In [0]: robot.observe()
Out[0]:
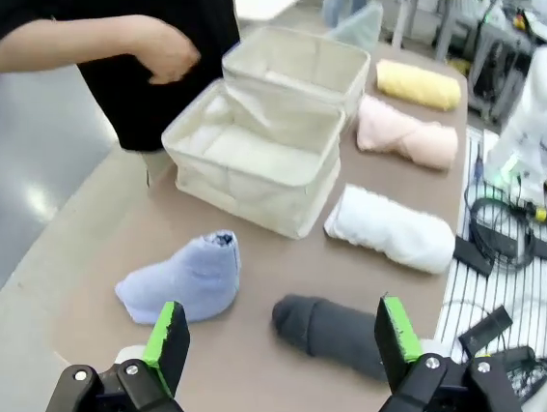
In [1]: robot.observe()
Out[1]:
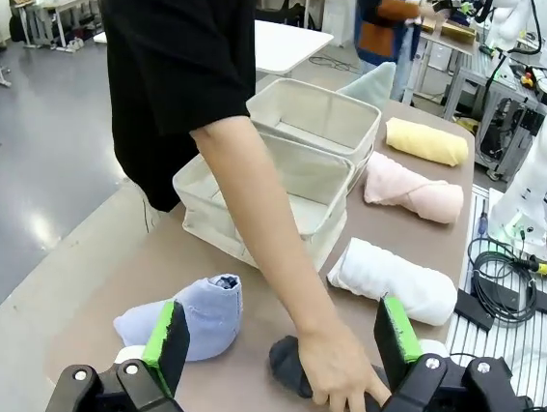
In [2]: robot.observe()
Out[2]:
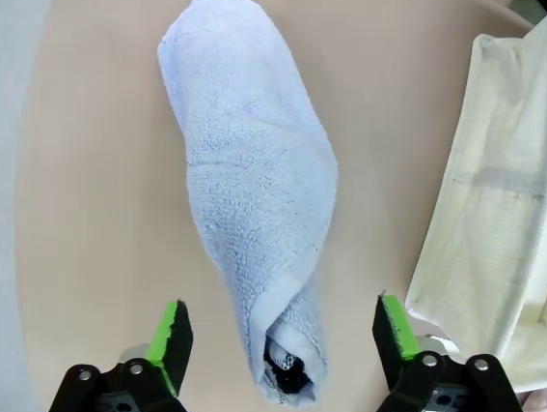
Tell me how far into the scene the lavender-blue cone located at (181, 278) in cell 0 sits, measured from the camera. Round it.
~43 centimetres.
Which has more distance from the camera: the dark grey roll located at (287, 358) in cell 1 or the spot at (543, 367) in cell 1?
The spot at (543, 367) in cell 1.
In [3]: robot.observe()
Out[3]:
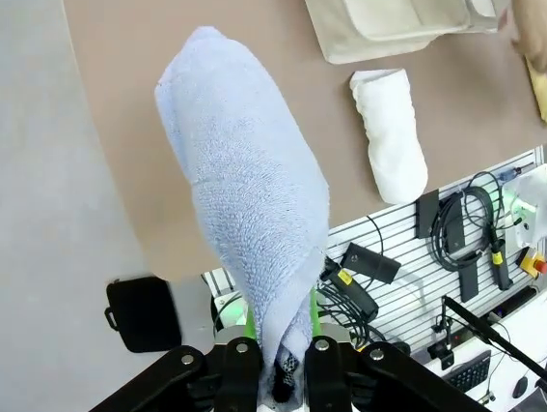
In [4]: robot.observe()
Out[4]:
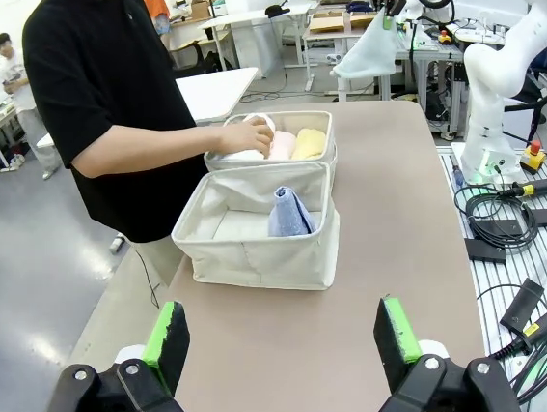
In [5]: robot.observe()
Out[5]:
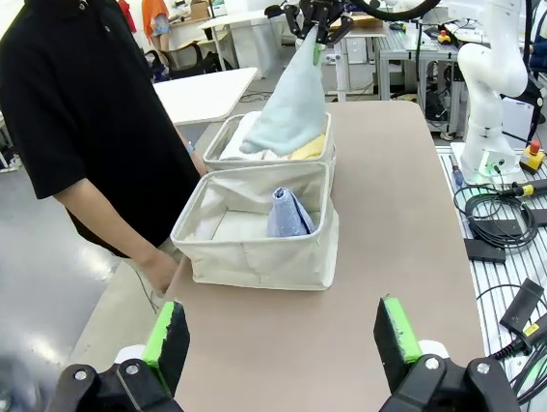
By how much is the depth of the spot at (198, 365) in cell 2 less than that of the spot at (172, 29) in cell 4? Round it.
344 centimetres.
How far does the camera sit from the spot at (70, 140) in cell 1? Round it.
~236 centimetres.
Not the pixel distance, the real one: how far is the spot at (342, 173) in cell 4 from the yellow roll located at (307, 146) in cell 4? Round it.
~11 centimetres.
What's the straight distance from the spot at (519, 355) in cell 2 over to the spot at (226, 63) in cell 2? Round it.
~30 centimetres.
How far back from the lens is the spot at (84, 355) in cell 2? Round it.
~31 centimetres.
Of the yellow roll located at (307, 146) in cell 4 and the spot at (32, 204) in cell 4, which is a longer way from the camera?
The spot at (32, 204) in cell 4.
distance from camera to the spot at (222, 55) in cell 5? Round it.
~371 centimetres.
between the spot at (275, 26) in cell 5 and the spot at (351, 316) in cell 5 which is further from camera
The spot at (275, 26) in cell 5.
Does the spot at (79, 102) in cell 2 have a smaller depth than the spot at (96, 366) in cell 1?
Yep.
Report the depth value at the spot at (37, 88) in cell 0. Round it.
~244 centimetres.
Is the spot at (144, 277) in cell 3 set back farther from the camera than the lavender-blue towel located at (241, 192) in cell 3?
Yep.
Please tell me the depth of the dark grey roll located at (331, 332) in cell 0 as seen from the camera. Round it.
~45 centimetres.
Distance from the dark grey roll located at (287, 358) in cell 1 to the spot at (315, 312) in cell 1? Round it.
~10 centimetres.
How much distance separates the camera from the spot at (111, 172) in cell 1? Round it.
~210 centimetres.
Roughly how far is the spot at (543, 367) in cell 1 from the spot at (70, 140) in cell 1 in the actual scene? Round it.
~299 centimetres.
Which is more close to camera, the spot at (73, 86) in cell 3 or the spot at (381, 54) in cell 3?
The spot at (381, 54) in cell 3.
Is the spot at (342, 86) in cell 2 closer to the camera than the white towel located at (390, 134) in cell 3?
Yep.
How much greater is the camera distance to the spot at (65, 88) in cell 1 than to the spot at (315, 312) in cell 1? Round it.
~256 centimetres.
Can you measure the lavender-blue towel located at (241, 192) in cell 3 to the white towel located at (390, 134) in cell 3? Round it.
~43 centimetres.
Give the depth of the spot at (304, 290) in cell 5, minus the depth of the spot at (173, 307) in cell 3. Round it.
-82 centimetres.
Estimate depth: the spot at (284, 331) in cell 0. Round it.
~47 centimetres.
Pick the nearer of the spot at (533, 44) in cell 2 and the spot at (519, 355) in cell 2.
The spot at (533, 44) in cell 2.
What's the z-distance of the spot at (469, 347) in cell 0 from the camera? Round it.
~61 centimetres.
